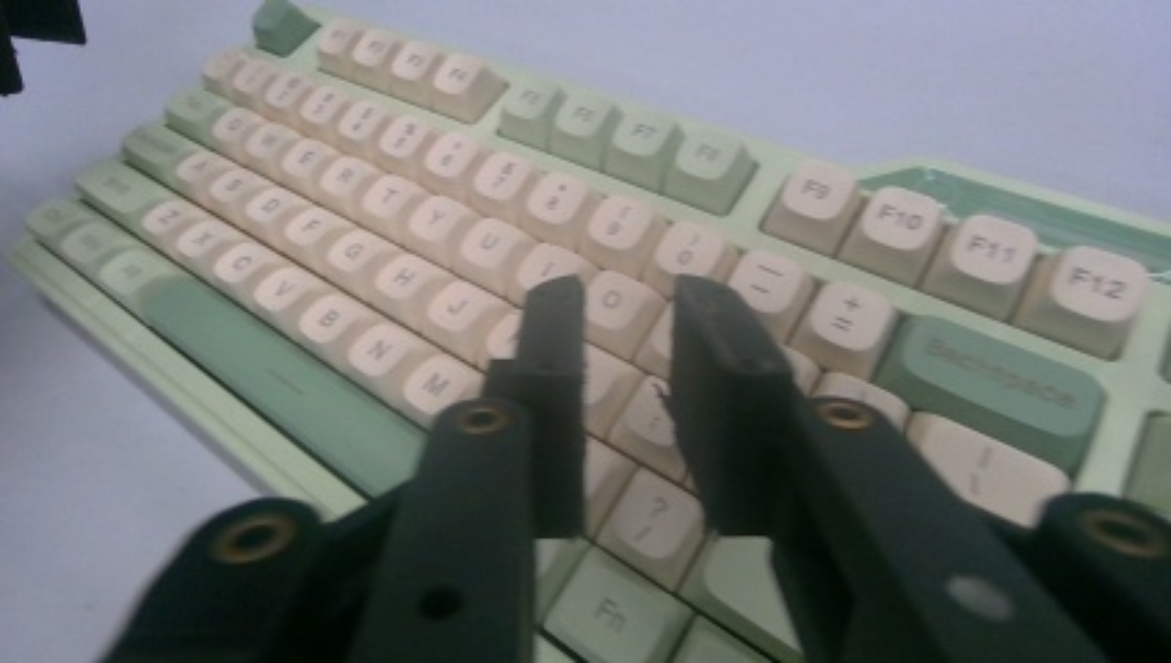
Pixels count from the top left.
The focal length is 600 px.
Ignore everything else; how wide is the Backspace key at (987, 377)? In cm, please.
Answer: Best guess: 1.7 cm.
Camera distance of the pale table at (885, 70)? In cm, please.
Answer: Depth: 21.5 cm.
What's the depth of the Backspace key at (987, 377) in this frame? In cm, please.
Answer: Approximately 11.3 cm.
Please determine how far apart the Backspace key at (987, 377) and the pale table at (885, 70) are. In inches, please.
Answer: Around 5.8 in.
